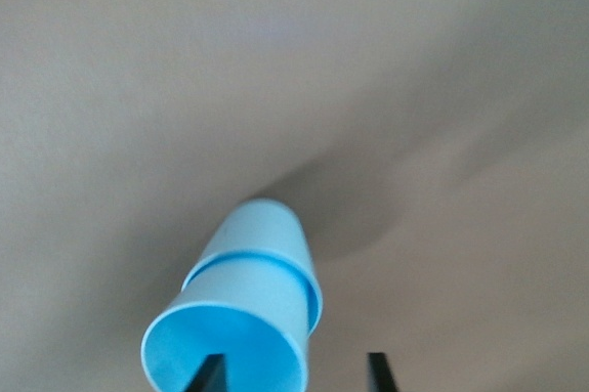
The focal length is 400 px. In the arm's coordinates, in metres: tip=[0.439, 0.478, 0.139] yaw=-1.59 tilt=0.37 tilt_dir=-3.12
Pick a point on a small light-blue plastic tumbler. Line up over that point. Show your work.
Small light-blue plastic tumbler: at (247, 305)
Spot straight below the gripper: (299, 337)
Gap right in the picture ≈ -0.020 m
Gap up in the picture ≈ 0.027 m
Picture right, in the arm's axes = (cos(yaw), sin(yaw)) = (cos(-1.59), sin(-1.59)) = (-0.019, -1.000)
Picture up, in the arm's axes = (-sin(yaw), cos(yaw)) = (1.000, -0.019)
Move = gap right × picture right + gap up × picture up = -0.020 × (-0.019, -1.000) + 0.027 × (1.000, -0.019) = (0.027, 0.019) m
Target = tip + move = (0.439, 0.478) + (0.027, 0.019) = (0.466, 0.497) m
Distance to move = √(0.027² + 0.019²) = 0.033 m
Lined up before the move (within 0.02 m)? 0.033 ≥ 0.02, so no
